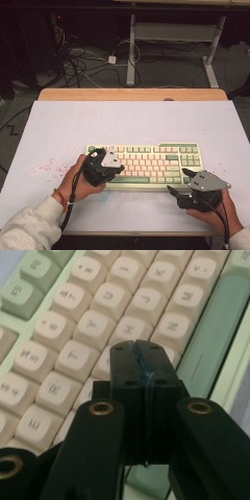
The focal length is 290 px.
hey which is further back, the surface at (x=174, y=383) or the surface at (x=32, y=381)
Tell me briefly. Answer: The surface at (x=32, y=381), I'd say.
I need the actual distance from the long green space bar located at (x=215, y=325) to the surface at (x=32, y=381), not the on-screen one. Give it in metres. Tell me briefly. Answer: They're about 0.09 m apart.
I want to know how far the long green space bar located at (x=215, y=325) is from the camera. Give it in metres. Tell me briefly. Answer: About 0.14 m from the camera.
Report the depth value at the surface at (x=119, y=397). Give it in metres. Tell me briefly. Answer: 0.09 m.
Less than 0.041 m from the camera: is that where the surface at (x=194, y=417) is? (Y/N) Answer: N
